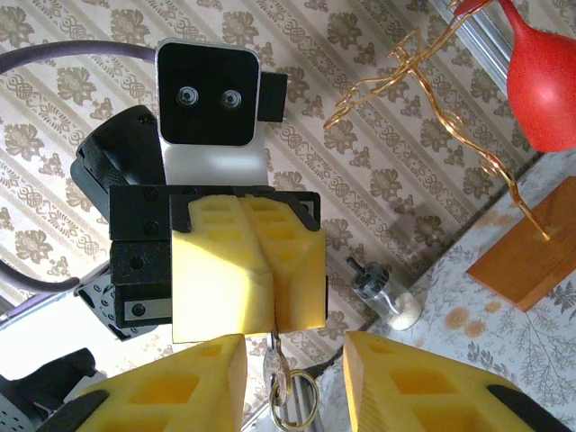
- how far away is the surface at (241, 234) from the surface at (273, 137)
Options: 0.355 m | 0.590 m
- 0.590 m
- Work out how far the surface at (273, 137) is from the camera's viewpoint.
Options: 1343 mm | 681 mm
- 681 mm
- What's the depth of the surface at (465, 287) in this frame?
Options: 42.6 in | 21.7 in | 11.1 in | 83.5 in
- 21.7 in
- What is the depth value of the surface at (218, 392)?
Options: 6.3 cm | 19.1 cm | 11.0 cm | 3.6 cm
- 6.3 cm
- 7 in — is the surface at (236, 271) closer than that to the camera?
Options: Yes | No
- Yes
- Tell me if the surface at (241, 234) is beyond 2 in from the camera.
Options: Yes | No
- Yes
